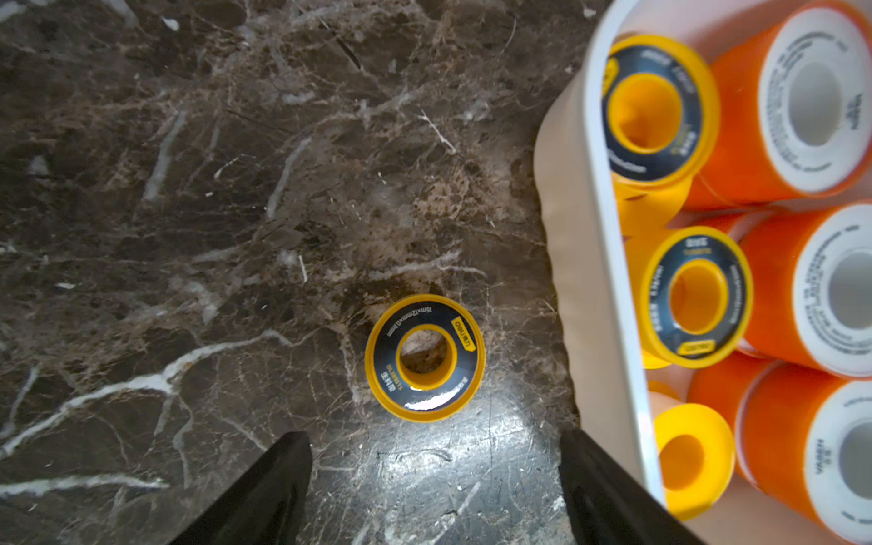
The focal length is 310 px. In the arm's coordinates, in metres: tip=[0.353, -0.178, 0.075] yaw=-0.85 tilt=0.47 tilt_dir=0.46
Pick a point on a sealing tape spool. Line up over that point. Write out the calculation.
Sealing tape spool: pixel (422, 398)
Spot straight below the gripper: (419, 385)
Error right in the picture ~ 0.002 m
Error up in the picture ~ -0.006 m
Picture right, in the arm's axes = (cos(yaw), sin(yaw)) = (cos(-0.85), sin(-0.85)) = (0.660, -0.751)
Picture up, in the arm's axes = (-sin(yaw), cos(yaw)) = (0.751, 0.660)
Move = error right * picture right + error up * picture up = 0.002 * (0.660, -0.751) + (-0.006) * (0.751, 0.660) = (-0.003, -0.005) m
New position = tip + move = (0.353, -0.178) + (-0.003, -0.005) = (0.350, -0.183) m
Distance to move = sqrt((-0.003)**2 + (-0.005)**2) = 0.006 m
Lined up before the move (within 0.02 m)? 0.006 < 0.02, so yes
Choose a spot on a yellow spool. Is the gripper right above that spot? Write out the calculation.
Yellow spool: pixel (691, 432)
Spot straight below the gripper: (419, 385)
Error right in the picture ~ 0.133 m
Error up in the picture ~ -0.023 m
Picture right, in the arm's axes = (cos(yaw), sin(yaw)) = (cos(-0.85), sin(-0.85)) = (0.660, -0.751)
Picture up, in the arm's axes = (-sin(yaw), cos(yaw)) = (0.751, 0.660)
Move = error right * picture right + error up * picture up = 0.133 * (0.660, -0.751) + (-0.023) * (0.751, 0.660) = (0.071, -0.115) m
New position = tip + move = (0.353, -0.178) + (0.071, -0.115) = (0.424, -0.293) m
Distance to move = sqrt(0.071**2 + (-0.115)**2) = 0.135 m
Lined up (within 0.02 m)? 0.135 >= 0.02, so no
